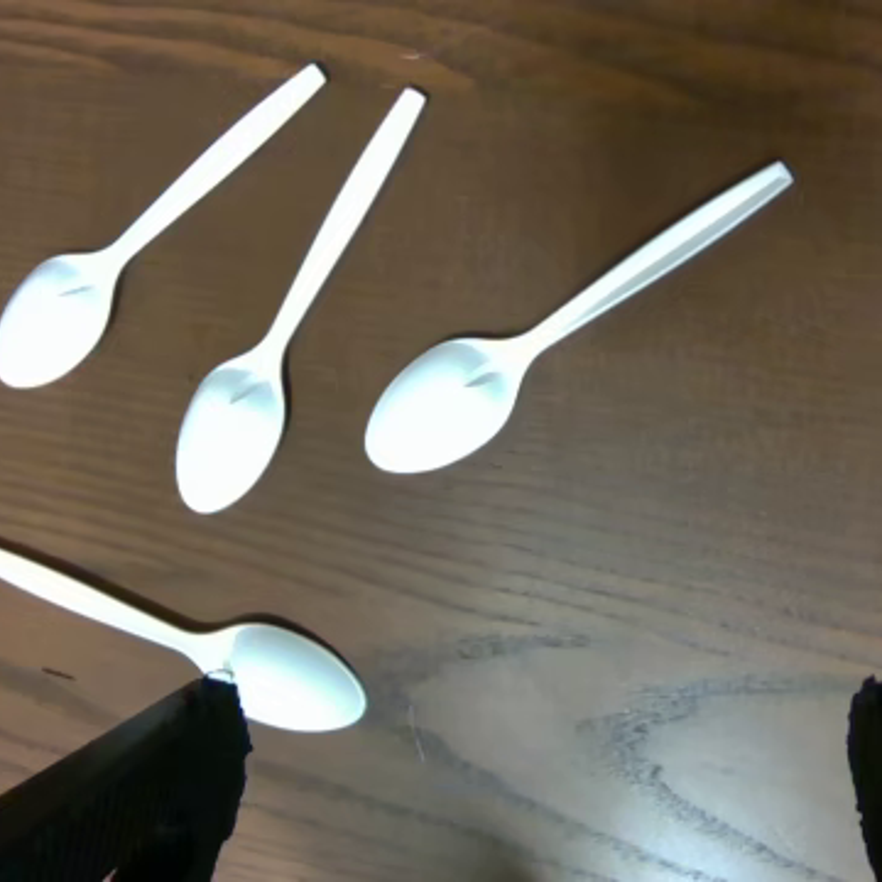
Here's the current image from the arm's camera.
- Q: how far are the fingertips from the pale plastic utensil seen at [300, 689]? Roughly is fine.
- 22 centimeters.
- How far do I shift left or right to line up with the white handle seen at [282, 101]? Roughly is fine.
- Left 9 centimeters.
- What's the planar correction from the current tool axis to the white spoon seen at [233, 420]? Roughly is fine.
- Left 11 centimeters; down 5 centimeters.
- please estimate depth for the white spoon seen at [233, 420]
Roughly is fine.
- 29 centimeters.
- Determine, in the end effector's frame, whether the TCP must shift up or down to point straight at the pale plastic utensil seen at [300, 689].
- Down.
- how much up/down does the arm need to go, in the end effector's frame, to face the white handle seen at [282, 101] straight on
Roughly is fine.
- Up 6 centimeters.
